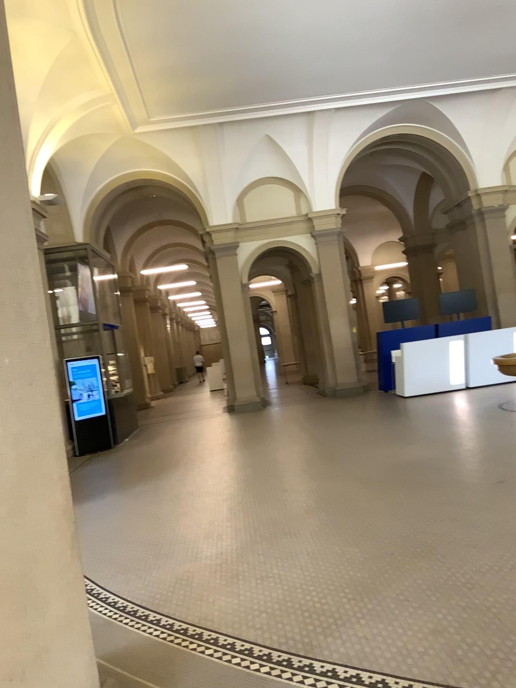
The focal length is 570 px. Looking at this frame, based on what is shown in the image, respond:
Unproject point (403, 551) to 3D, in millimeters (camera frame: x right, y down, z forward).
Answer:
(963, 1397, 3836)

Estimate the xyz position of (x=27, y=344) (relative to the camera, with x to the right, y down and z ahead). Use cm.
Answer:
(-83, 1, 206)

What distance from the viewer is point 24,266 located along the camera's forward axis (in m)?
2.09

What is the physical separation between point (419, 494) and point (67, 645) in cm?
351

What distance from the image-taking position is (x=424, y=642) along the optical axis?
2730mm

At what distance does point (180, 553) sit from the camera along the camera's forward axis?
439cm

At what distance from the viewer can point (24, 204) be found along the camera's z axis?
214 centimetres

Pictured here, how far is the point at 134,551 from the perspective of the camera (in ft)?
15.1

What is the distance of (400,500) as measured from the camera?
4828 millimetres

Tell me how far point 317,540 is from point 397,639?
1487 millimetres

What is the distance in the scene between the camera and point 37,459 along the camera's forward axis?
6.72 feet

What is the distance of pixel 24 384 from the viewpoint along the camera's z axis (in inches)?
80.0

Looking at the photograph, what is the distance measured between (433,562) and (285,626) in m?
1.10

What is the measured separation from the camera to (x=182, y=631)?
126 inches

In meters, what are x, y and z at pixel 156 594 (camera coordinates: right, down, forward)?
(-0.67, 1.64, 3.73)
